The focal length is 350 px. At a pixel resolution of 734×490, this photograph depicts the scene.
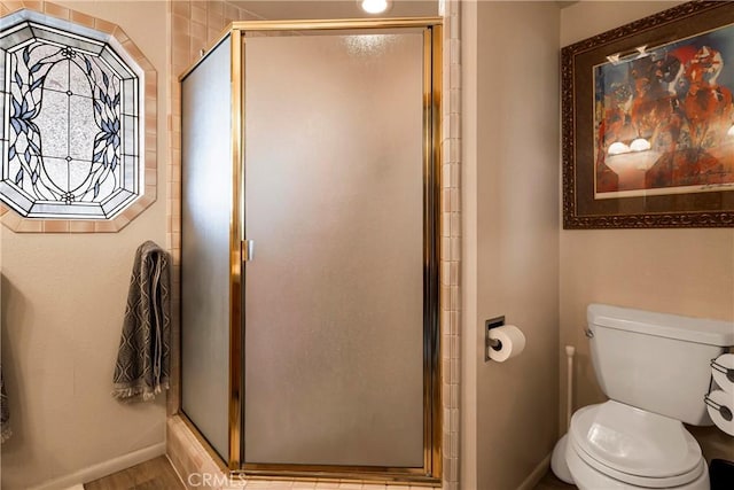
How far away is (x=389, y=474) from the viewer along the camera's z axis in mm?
1304

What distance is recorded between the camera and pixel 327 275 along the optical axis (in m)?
1.31

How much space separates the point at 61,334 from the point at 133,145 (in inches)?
35.5

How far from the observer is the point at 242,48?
1320mm

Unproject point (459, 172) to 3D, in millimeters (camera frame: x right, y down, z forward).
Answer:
(337, -263, 1279)

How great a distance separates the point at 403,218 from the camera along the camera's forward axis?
4.21 ft

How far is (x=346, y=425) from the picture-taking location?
131cm

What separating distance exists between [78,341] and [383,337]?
1352 mm

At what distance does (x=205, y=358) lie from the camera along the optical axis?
5.03ft

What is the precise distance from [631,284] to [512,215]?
2.28ft

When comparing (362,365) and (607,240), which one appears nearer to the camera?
(362,365)

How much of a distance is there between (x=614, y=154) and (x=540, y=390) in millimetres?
1169

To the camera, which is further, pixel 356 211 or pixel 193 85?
pixel 193 85

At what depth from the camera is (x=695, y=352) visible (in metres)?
1.27

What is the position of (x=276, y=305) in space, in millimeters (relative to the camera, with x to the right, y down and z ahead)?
(-342, 231, 1334)

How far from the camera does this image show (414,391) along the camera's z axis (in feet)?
4.25

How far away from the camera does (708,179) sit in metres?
1.40

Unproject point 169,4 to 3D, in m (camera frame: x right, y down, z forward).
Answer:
(-0.97, -1.18, 1.73)

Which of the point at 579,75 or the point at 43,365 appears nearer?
the point at 43,365

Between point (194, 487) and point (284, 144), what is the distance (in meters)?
1.45

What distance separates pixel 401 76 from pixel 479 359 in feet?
3.51
